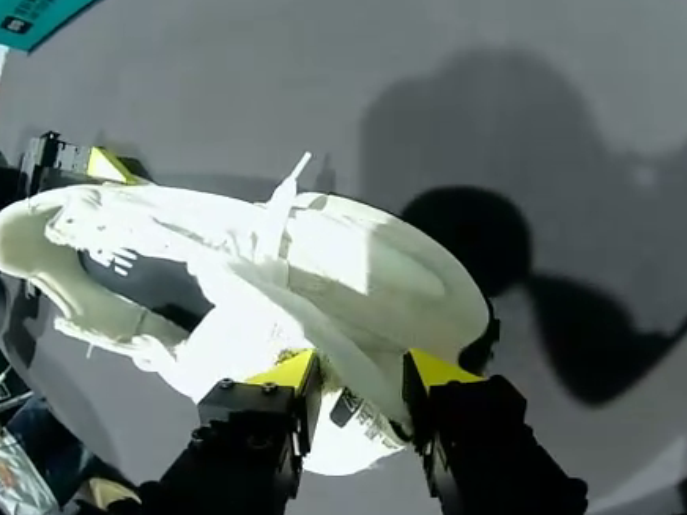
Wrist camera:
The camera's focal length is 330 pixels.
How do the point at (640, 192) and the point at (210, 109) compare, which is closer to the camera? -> the point at (640, 192)
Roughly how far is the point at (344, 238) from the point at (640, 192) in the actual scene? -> 169 mm
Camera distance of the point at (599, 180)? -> 138 mm
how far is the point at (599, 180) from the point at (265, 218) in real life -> 175 mm
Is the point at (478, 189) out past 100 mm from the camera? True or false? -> true
